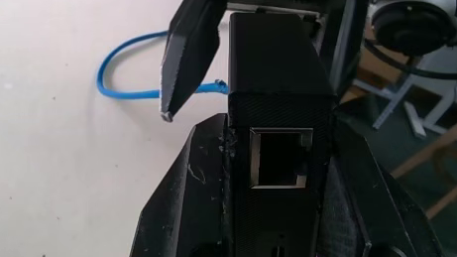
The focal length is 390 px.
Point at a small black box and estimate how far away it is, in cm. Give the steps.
Position in the image: (272, 183)
Edge pixels: (230, 156), (328, 158)
Size in pixels = √((328 − 230)² + (158 − 156)²) = 98 px
Actual size ≈ 2.0 cm
Distance = focal length × actual size / size in pixels = 390 × 2.0 / 98 = 8.0 cm
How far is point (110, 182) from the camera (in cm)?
27.0
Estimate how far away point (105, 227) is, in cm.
24.4
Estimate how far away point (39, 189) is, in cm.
24.9
